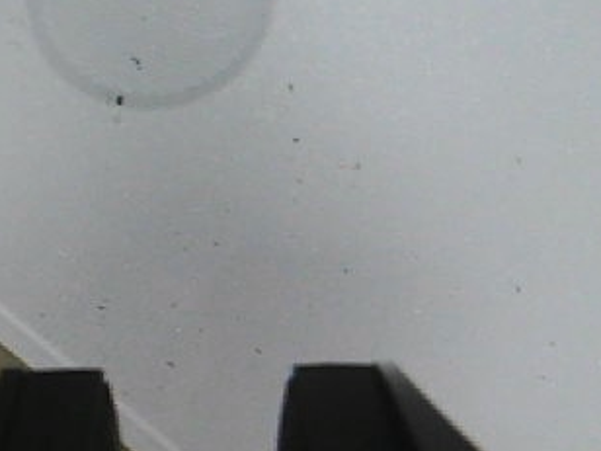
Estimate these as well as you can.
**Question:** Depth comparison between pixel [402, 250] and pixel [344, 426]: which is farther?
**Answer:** The farther one is pixel [402, 250].

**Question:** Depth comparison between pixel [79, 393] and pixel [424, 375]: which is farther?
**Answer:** The farther one is pixel [424, 375].

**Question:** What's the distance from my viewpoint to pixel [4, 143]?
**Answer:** It's 33.3 centimetres away.

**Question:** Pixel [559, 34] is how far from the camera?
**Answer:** 35.7 centimetres, roughly.

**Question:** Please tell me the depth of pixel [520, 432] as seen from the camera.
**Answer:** I'd estimate 32.5 centimetres.

